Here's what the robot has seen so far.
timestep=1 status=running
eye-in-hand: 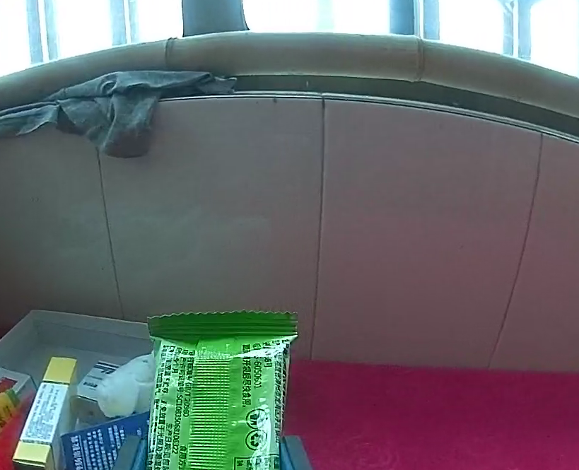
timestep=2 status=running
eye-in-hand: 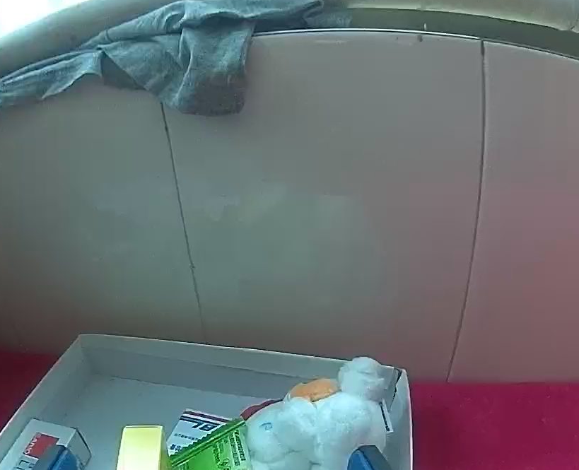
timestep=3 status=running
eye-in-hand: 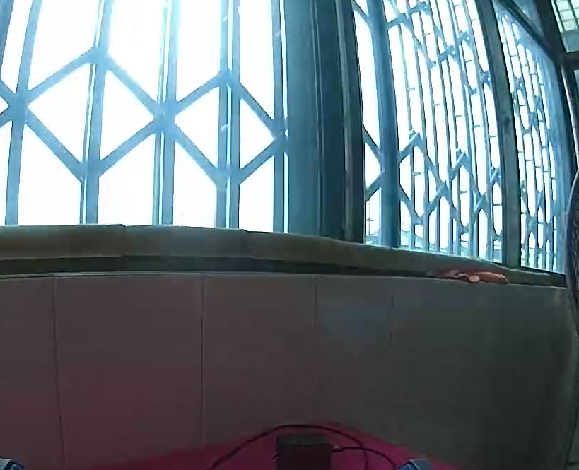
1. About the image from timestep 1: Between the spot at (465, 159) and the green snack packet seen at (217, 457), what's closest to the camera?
The green snack packet seen at (217, 457) is closest.
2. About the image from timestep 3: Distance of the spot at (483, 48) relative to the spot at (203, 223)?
Approximately 57.3in.
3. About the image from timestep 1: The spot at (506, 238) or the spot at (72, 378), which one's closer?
The spot at (72, 378), it seems.
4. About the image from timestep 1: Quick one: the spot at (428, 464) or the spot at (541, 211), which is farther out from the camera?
It would be the spot at (541, 211).
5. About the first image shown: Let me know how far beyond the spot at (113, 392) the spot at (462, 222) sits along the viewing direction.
The spot at (462, 222) is 4.5in farther back.
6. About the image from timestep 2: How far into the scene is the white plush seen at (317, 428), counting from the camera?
About 7.4in from the camera.
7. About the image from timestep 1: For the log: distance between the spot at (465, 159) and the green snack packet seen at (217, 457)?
The distance is about 13.1in.
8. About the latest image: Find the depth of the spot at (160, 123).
Around 31.1in.
